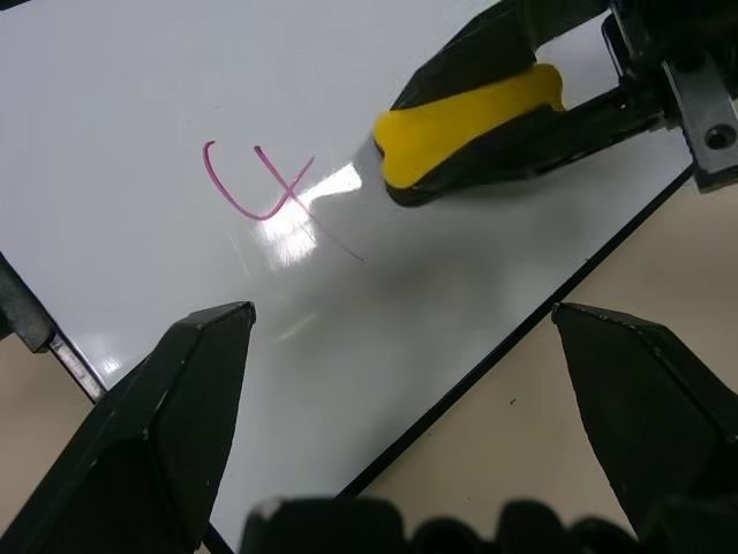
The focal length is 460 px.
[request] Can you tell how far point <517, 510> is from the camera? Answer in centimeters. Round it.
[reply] Around 6 centimeters
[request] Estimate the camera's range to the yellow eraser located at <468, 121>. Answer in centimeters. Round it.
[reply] Around 16 centimeters
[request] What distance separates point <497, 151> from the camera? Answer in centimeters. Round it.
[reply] Around 14 centimeters
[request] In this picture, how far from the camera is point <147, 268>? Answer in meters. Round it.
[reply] Around 0.14 meters
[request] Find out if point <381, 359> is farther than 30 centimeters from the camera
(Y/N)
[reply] N
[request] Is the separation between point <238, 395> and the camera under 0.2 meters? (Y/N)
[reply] Y
